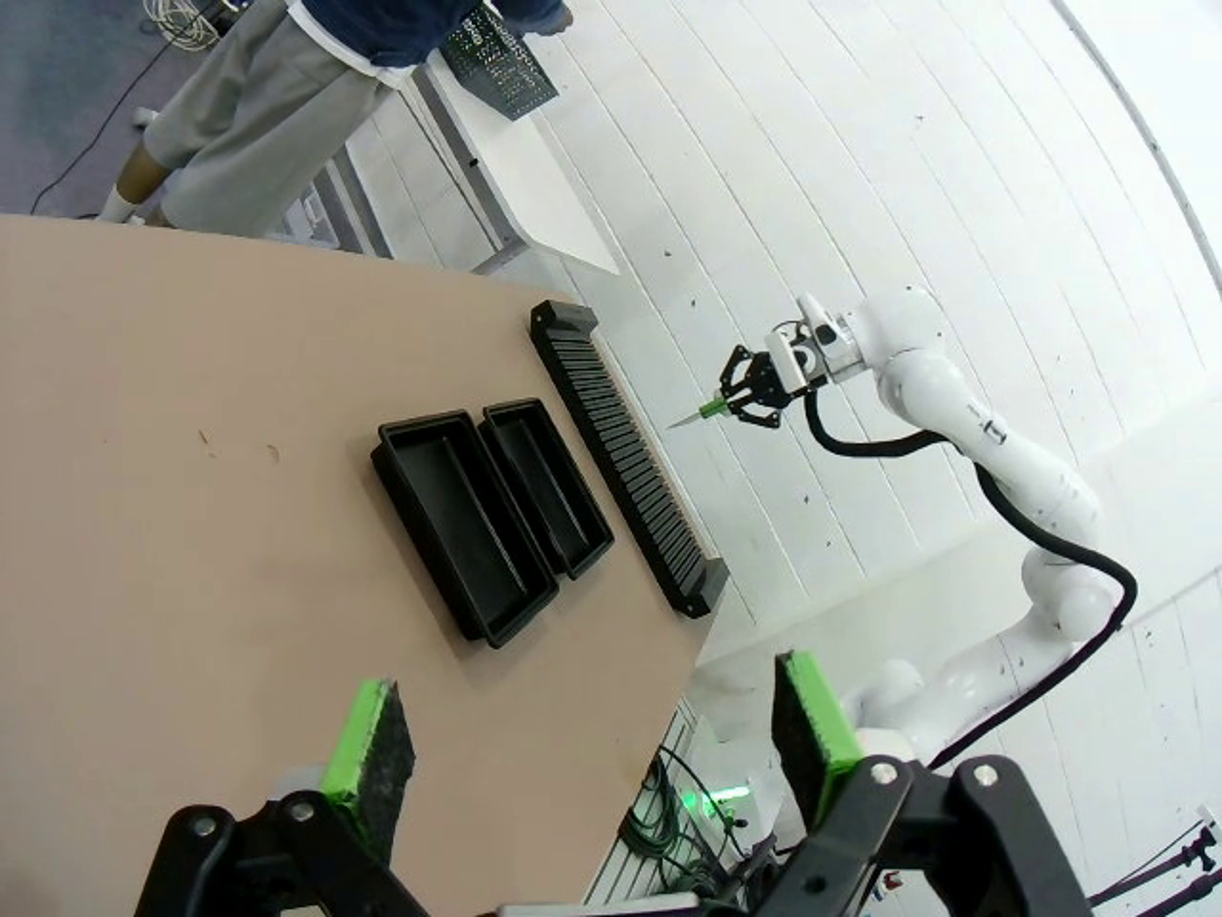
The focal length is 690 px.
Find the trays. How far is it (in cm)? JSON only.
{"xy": [493, 514], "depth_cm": 62.0}
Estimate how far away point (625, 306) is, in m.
2.072
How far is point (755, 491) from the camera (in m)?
2.027
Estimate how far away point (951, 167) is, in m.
1.677
